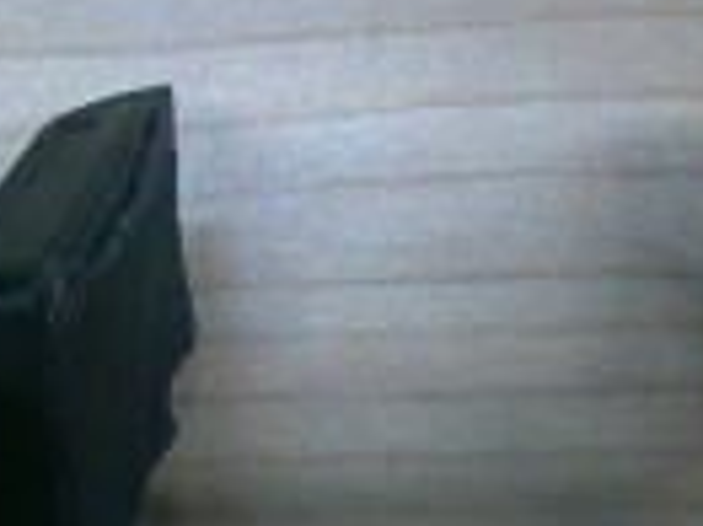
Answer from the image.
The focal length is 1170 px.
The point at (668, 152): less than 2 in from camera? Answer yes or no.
no
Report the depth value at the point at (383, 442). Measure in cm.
10.6 cm
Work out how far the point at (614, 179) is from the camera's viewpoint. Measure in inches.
4.5 in
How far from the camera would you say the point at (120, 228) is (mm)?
78 mm
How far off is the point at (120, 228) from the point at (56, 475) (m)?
0.017 m
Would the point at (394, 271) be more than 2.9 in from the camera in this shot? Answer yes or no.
yes
